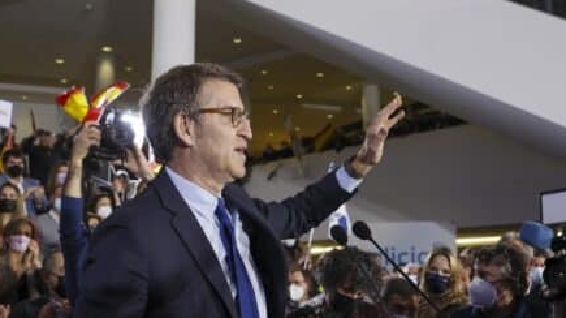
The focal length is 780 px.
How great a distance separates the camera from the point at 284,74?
63.7 feet

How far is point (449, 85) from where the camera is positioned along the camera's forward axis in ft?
33.8

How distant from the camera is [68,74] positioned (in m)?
20.7

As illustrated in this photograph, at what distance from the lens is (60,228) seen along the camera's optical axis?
9.02ft

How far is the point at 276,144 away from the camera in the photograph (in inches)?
1044

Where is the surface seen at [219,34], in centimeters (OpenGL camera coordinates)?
(-134, 261, -1635)

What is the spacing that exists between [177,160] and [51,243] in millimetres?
4491

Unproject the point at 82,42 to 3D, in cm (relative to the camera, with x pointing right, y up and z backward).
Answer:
(-463, 269, -1787)

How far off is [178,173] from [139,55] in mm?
17165

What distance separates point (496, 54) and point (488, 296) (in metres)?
7.13

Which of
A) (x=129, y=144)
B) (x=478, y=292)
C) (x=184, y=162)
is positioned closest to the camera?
(x=184, y=162)

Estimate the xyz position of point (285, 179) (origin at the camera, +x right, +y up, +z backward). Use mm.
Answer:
(52, -413, -16047)

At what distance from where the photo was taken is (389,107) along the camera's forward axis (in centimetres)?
248

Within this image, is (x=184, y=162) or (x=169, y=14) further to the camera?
(x=169, y=14)

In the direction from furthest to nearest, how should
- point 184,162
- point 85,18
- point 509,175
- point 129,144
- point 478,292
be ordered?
point 85,18
point 509,175
point 478,292
point 129,144
point 184,162

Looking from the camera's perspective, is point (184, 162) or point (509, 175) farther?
point (509, 175)

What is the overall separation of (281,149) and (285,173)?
0.58 metres

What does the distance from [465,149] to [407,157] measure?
3.83 ft

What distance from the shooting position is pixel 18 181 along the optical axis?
6.78m

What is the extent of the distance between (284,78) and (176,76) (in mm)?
18116

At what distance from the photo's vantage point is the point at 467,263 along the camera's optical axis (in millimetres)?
5560

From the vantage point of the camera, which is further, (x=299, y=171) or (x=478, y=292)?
(x=299, y=171)

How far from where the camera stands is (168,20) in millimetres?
11001
